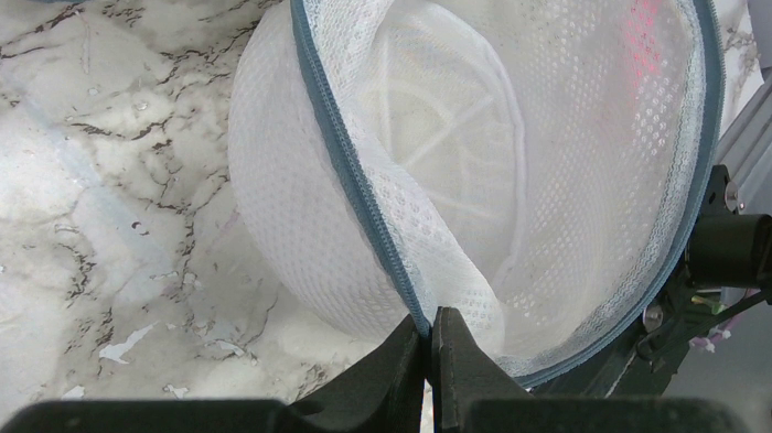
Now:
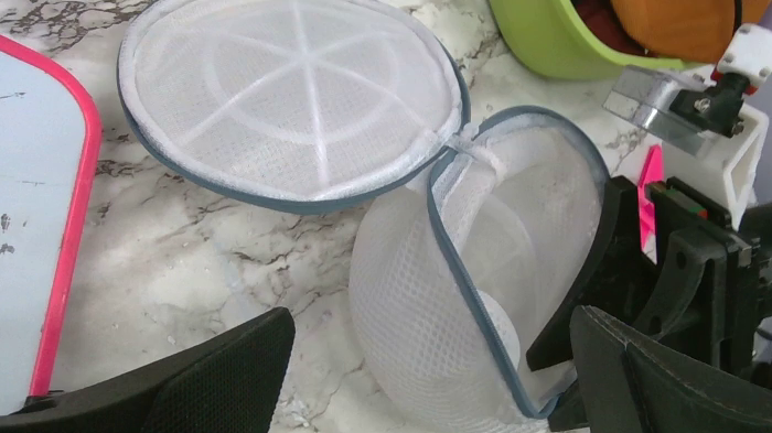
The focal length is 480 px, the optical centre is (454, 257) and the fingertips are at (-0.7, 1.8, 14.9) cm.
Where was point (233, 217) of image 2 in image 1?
[55, 66]
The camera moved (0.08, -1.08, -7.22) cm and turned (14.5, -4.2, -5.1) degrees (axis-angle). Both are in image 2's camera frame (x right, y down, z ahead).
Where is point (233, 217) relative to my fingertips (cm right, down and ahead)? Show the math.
In image 1: (55, 66)
Lens distortion: small
With the camera's turn undone = (55, 66) rotated by (-14.5, 4.2, 5.1) degrees = (146, 174)
Shift in x = 146 − 233 = -87 px
Pixels from centre = 146 − 454 = -308 px
Depth = (focal length × move right − pixels from centre × move ahead) ÷ shift = (480 × 0.08 − (-308) × (-7.22)) ÷ (-87) = (38.4 − 2223.76) ÷ (-87) = -2185.36 ÷ (-87) = 25.1 cm
Right of the camera = (x − centre x) × depth ÷ focal length = (233 − 454) × 25.1 ÷ 480 = -11.6 cm
Down from the camera = (y − centre y) × depth ÷ focal length = (217 − 257) × 25.1 ÷ 480 = -2.1 cm
Offset = (right, down, depth) − fingertips = (-11.6, -2.1, 25.1) − (-0.7, 1.8, 14.9) = (-10.9, -3.9, 10.2) cm
Between the fingers? no
